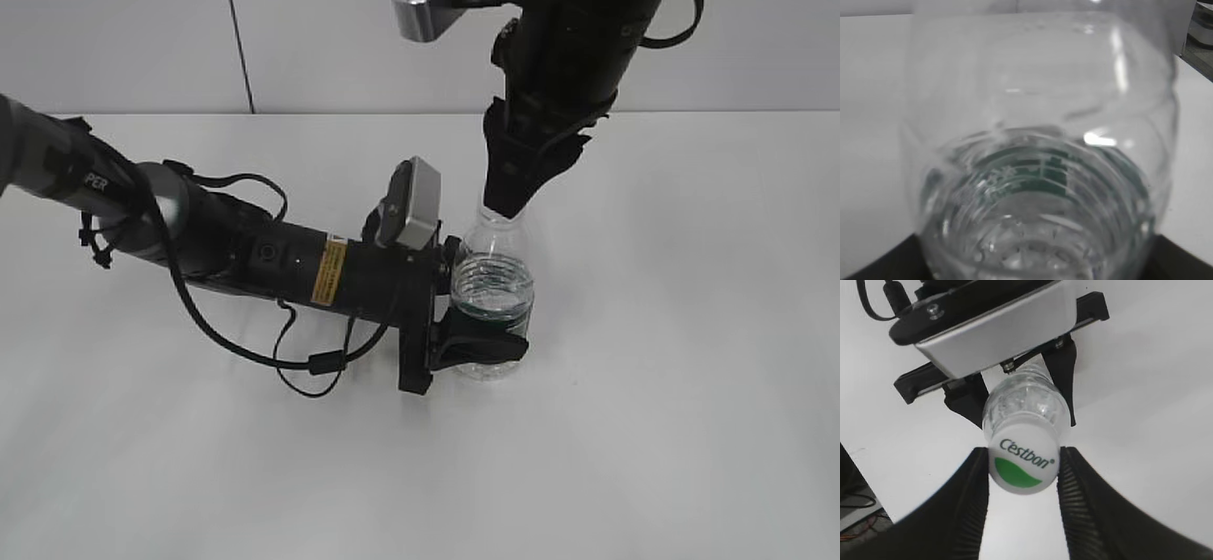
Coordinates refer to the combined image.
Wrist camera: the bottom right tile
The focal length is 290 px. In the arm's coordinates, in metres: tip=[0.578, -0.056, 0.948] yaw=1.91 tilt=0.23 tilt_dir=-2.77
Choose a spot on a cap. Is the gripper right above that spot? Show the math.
Cap: pixel (1021, 466)
Going straight down, the gripper lands at: (1025, 469)
Error right in the image ≈ -0.001 m
Error up in the image ≈ 0.003 m
Image right, in the arm's axes = (cos(yaw), sin(yaw)) = (cos(1.91), sin(1.91)) = (-0.333, 0.943)
Image up, in the arm's axes = (-sin(yaw), cos(yaw)) = (-0.943, -0.333)
Move = error right × image right + error up × image up = -0.001 × (-0.333, 0.943) + 0.003 × (-0.943, -0.333) = (-0.002, -0.002) m
Target = tip + move = (0.578, -0.056) + (-0.002, -0.002) = (0.576, -0.058) m
Length of the move = √((-0.002)² + (-0.002)²) = 0.003 m
Lined up (within 0.02 m)? 0.003 < 0.02, so yes
